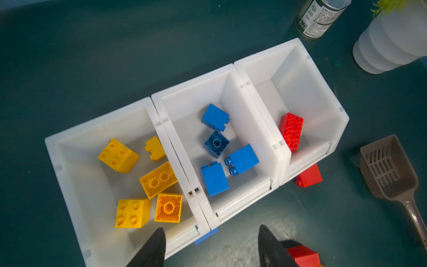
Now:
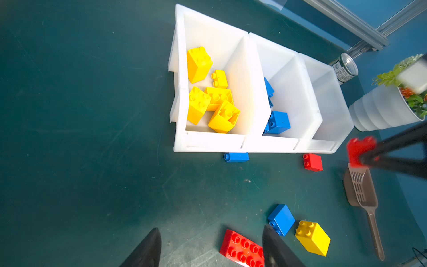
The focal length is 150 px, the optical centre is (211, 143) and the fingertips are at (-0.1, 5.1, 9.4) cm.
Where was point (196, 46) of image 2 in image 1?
[106, 144]
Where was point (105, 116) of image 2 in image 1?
out of view
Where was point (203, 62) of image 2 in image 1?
[121, 159]
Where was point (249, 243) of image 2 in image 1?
out of view
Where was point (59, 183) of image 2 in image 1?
out of view
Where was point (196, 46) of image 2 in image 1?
[106, 143]
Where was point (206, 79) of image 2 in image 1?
[142, 156]
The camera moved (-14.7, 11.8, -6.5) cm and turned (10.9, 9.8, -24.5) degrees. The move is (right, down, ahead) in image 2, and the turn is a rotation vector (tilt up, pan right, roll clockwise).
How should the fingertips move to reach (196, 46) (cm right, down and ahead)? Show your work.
Same point in image 1: (106, 144)
Lens distortion: small
Corrected for the turn = (106, 144) rotated by (-10.9, -9.8, 24.5) degrees = (69, 118)
Parallax in x = 69 - 196 = -127 px
Pixels from centre = 69 - 211 = -142 px
Depth = (focal length * move right - pixels from centre * move ahead) / parallax = (150 * (-14.7) - (-142) * (-6.5)) / (-127) = (-2205 - 923) / (-127) = -3128 / (-127) = 24.6 cm
Right of the camera: about -2.5 cm
Down from the camera: about -14.9 cm
Offset = (right, down, depth) - fingertips = (-2.5, -14.9, 24.6) - (-0.1, 5.1, 9.4) = (-2.4, -20.0, 15.2) cm
Is that point where the fingertips would close? no
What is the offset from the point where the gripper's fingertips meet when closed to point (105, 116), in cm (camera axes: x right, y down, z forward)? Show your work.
Same point in image 1: out of view, so can't triangulate
Depth: about 20.0 cm
Right of the camera: about -14.2 cm
Down from the camera: about -3.3 cm
Offset = (right, down, depth) - fingertips = (-14.2, -3.3, 20.0) - (-0.1, 5.1, 9.4) = (-14.1, -8.4, 10.6) cm
Is that point where the fingertips would close? no
